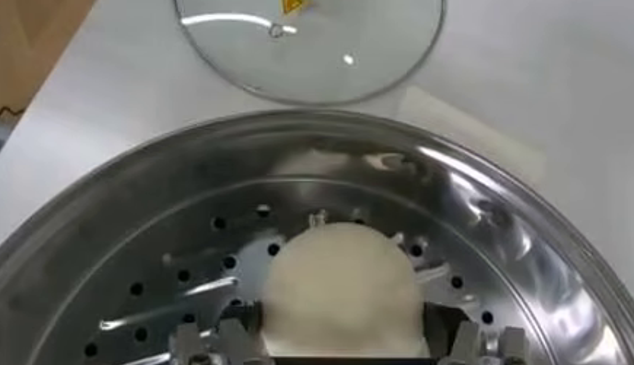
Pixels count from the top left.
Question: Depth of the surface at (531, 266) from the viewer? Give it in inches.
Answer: 9.1 in.

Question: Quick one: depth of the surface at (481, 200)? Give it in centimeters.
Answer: 22.3 cm.

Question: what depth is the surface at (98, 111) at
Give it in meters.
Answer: 0.440 m.

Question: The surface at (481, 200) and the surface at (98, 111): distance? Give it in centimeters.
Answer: 35.7 cm.

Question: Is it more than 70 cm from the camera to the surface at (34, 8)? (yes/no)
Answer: Yes.

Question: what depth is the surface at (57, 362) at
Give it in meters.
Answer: 0.229 m.

